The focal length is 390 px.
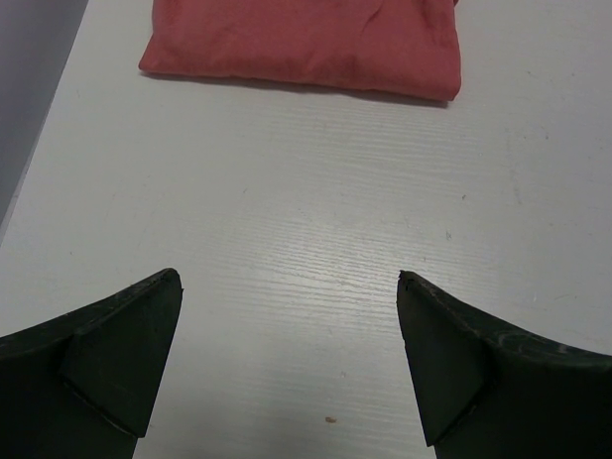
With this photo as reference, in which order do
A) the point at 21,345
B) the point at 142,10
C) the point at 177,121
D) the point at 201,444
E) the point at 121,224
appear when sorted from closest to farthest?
the point at 21,345 → the point at 201,444 → the point at 121,224 → the point at 177,121 → the point at 142,10

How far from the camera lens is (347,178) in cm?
29.8

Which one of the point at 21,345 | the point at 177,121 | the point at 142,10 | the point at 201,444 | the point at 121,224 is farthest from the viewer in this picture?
the point at 142,10

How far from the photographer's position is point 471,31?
34.0 cm

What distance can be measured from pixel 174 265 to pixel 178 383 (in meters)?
0.080

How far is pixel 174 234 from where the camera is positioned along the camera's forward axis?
282 millimetres

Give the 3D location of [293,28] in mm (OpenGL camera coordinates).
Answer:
(-10, 153, -297)

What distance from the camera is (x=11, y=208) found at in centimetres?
28.7

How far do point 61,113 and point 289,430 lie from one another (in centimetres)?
29.5

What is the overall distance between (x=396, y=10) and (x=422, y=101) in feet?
0.239

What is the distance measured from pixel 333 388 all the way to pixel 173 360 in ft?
0.357

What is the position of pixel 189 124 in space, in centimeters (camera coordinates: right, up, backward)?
(-9.2, 8.3, -30.7)

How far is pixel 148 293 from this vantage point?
0.118 meters

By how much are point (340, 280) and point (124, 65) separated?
0.820ft

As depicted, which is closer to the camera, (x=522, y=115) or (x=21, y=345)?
(x=21, y=345)

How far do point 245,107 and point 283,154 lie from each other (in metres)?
0.051

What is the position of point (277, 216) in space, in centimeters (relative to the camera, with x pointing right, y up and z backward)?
(-2.1, 0.9, -28.8)

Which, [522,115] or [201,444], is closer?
[201,444]

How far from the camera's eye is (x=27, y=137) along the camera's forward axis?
1.014ft

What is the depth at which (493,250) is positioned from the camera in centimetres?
28.5

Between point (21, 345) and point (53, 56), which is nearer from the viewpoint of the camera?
point (21, 345)

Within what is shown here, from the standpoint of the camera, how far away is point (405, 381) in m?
0.257

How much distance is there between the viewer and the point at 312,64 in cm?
29.4
